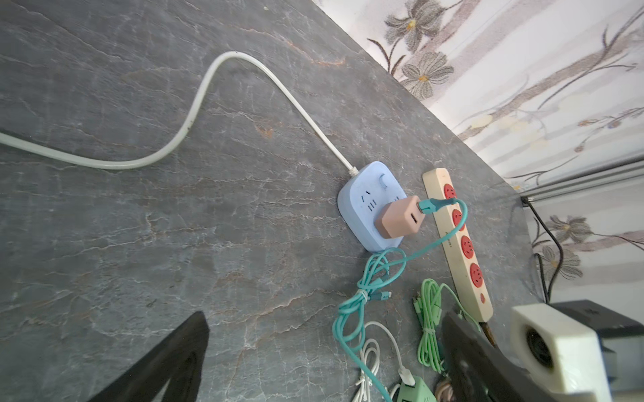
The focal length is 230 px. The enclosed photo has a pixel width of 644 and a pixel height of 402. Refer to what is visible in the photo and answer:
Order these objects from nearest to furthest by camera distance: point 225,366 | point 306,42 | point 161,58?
point 225,366 → point 161,58 → point 306,42

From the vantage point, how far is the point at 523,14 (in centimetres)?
38.2

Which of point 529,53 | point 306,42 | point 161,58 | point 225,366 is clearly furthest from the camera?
point 529,53

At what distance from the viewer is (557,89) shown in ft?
1.573

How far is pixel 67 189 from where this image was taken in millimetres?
151

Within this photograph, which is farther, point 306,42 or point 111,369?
point 306,42

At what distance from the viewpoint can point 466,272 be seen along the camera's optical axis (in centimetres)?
36.7

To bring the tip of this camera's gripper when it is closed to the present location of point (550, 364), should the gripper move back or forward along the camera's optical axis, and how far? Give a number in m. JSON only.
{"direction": "forward", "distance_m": 0.021}

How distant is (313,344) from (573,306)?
0.192 meters

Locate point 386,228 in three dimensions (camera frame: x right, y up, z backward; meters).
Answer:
(0.067, -0.032, -0.254)

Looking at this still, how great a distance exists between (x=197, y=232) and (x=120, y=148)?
82 mm

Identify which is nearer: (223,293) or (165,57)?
(223,293)

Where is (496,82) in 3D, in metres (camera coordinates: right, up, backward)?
(0.362, 0.232, -0.482)

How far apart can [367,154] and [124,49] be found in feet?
0.937

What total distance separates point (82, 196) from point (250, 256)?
4.78 inches

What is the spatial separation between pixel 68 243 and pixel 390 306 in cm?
30.3

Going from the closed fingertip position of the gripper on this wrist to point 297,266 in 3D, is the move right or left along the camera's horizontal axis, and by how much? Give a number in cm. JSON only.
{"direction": "left", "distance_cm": 3.0}

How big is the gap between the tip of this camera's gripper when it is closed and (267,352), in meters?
0.132

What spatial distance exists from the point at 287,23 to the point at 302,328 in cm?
36.8

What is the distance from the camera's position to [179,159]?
0.194m

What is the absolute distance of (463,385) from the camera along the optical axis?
3.17 inches

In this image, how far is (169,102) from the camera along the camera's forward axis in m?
0.202

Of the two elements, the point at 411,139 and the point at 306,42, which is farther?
the point at 411,139

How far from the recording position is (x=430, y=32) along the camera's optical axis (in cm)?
42.0

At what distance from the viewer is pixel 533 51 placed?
425mm

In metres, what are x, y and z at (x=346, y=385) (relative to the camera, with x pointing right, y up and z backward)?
(0.020, -0.175, -0.226)

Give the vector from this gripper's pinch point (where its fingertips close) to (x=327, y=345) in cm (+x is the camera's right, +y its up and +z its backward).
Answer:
(0.0, -8.7, -13.0)
